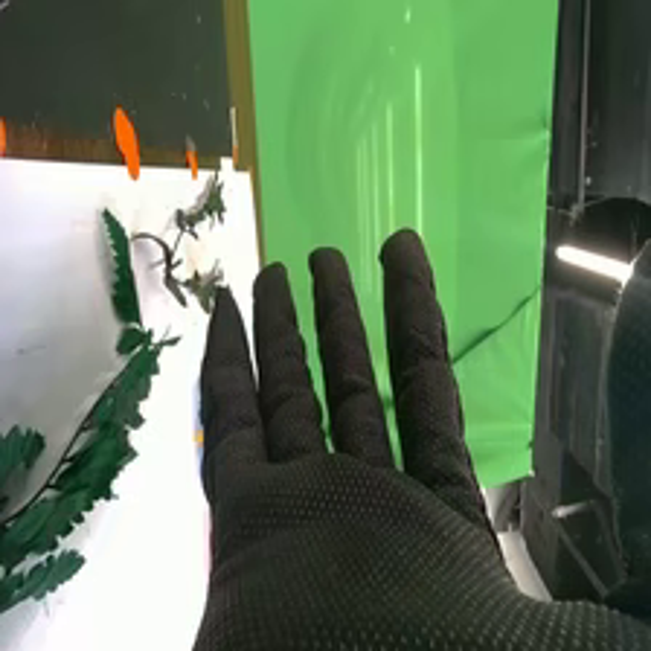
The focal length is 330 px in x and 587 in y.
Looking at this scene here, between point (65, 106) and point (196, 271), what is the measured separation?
0.12 m

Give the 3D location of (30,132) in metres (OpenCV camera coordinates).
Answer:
(-0.110, -0.040, 0.120)

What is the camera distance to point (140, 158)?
190mm

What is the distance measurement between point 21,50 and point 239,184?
28.2 centimetres

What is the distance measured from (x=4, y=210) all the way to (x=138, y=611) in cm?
12.5

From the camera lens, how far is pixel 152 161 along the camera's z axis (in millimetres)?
202

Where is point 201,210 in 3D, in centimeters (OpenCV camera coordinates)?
(-10.6, -5.3, 27.4)

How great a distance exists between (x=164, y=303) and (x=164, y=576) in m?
0.09

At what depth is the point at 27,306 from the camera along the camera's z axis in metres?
0.12

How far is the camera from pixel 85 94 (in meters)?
0.15

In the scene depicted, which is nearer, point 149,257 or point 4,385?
point 4,385

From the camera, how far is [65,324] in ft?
0.43

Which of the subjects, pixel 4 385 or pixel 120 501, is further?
pixel 120 501

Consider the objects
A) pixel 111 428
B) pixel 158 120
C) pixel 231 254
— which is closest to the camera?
pixel 111 428

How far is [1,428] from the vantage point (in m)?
0.11

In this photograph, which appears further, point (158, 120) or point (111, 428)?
point (158, 120)

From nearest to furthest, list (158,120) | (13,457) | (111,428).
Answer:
(13,457), (111,428), (158,120)

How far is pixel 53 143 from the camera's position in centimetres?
13.0

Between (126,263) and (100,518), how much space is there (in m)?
0.07

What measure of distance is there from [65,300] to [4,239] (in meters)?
0.03

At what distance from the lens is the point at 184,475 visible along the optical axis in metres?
0.22

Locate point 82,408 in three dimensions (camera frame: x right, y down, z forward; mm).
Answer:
(-105, 20, 139)

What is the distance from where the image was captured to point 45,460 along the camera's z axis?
12.0 centimetres
